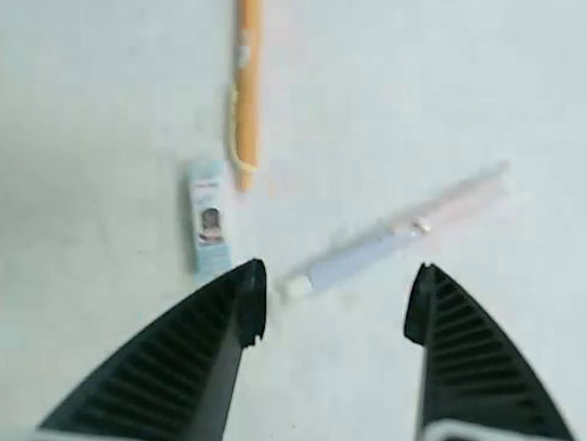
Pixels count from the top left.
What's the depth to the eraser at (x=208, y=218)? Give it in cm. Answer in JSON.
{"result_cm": 28.2}
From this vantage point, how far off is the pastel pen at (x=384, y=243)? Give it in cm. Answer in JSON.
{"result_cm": 30.0}
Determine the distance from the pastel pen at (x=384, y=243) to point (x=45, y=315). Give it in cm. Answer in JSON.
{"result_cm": 18.1}
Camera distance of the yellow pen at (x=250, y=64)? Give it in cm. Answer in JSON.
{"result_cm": 29.2}
